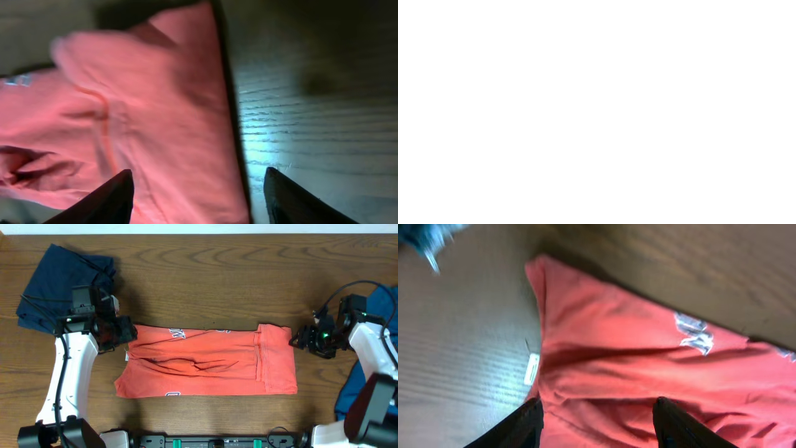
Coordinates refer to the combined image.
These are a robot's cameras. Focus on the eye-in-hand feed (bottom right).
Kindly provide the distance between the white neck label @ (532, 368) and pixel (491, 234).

0.128 m

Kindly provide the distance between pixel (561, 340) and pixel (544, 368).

0.032 m

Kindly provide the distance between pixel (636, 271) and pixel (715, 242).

0.105 m

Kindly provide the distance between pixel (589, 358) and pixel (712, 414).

0.195 m

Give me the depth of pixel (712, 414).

0.274 m

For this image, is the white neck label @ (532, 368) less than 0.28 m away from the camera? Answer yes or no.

yes

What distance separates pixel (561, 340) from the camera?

0.201 m

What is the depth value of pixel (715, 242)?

0.232 m

